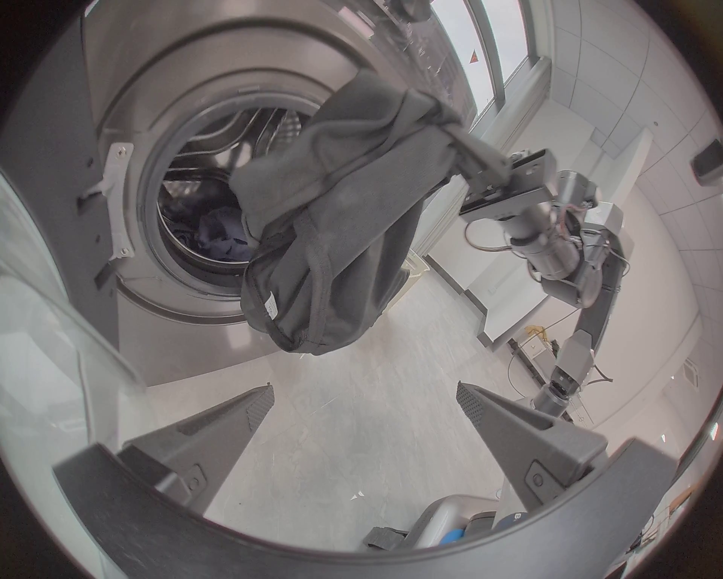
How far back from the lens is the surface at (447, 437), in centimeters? It's 66.8 centimeters away.
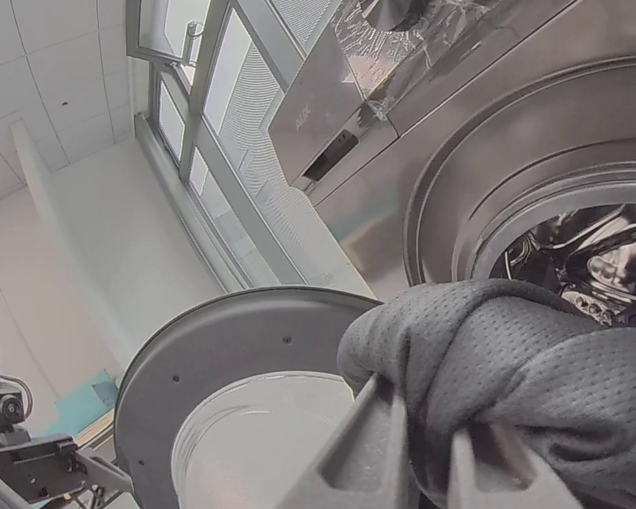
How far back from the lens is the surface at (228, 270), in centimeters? It's 372.6 centimeters away.
